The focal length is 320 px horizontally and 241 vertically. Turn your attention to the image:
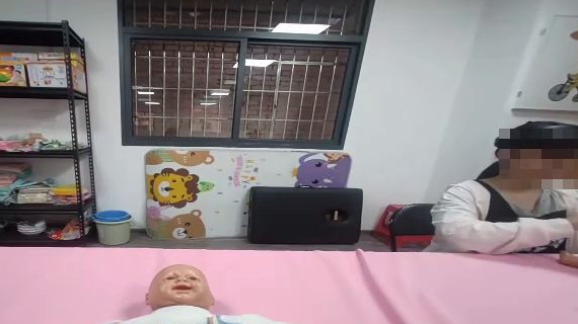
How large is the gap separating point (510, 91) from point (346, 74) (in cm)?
107.5

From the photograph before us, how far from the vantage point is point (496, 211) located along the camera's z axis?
1307mm

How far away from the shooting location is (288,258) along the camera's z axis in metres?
0.863

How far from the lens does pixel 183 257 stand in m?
0.776

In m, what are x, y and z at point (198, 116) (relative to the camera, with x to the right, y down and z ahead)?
(-0.768, -0.536, 2.817)

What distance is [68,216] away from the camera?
1.939 m

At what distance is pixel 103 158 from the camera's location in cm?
213.0

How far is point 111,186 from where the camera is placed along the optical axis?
7.155 feet

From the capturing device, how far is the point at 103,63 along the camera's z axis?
2.064 m

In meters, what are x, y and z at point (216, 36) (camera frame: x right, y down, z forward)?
(-0.528, -1.191, 2.466)

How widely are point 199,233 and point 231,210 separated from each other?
35.6cm

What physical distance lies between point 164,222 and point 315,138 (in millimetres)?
1551

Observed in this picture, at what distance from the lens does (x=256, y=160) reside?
8.240ft

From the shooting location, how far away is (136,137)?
2.166 meters

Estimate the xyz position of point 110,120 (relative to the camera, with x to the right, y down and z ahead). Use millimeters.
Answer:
(-1225, -415, 2114)
